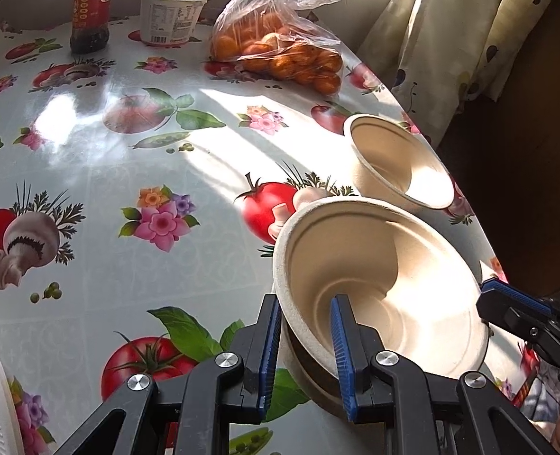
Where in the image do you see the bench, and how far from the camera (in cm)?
[123, 176], 21.1 cm

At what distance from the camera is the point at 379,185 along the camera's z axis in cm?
23.0

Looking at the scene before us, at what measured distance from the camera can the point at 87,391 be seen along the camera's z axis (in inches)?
4.75

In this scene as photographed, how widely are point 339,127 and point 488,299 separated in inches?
11.17

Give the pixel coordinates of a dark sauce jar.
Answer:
(91,9)

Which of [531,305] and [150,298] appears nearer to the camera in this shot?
[531,305]

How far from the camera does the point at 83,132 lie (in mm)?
221

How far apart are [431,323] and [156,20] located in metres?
0.486

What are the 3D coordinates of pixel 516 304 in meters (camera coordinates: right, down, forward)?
(0.127, 0.042, 0.115)

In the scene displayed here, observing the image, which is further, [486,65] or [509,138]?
[509,138]

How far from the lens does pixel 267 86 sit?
36.2 cm

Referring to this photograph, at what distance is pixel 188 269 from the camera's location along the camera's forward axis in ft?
0.614

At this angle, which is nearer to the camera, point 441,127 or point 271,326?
point 271,326

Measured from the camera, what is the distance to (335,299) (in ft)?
0.376

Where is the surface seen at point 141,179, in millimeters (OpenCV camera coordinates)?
(-113, -39, 215)

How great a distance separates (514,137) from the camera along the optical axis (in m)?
0.678

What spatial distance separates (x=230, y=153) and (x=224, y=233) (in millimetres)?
88

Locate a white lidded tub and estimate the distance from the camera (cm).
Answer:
(173, 13), 31.6 cm

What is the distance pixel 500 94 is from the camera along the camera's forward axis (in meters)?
0.687

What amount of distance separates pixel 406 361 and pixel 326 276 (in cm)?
10.6
